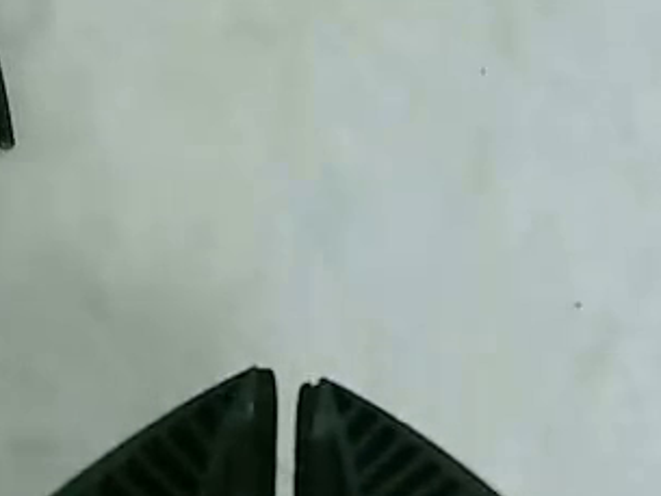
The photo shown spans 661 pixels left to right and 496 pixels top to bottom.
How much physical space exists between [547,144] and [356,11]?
0.155 feet

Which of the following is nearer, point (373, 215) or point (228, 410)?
point (228, 410)

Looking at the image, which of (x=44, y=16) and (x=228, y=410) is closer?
(x=228, y=410)

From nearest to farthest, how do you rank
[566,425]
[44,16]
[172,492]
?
1. [172,492]
2. [566,425]
3. [44,16]

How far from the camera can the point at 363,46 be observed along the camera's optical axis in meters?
0.20

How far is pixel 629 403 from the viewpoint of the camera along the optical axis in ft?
0.58

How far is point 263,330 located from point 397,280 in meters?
0.03

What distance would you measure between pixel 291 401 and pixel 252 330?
0.01 m

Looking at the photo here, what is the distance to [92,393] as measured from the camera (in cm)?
17.8

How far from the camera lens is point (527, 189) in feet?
0.62

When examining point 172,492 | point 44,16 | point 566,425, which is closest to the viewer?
point 172,492

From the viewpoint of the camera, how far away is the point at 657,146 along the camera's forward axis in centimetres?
19.2

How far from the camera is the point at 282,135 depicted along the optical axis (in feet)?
0.63

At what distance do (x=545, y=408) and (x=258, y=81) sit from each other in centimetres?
8.4

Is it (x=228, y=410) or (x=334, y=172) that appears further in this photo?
(x=334, y=172)

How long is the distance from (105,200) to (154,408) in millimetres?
42

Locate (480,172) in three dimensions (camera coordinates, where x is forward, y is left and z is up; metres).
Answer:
(0.190, -0.029, 0.015)

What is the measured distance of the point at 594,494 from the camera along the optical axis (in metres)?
0.17

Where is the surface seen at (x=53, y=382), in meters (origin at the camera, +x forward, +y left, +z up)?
(0.178, 0.051, -0.025)

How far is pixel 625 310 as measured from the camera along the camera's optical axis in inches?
7.16

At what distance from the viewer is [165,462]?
0.12m

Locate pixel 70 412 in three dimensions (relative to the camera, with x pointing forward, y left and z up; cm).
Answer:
(17.7, 4.7, -3.0)

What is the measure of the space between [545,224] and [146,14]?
9.0cm
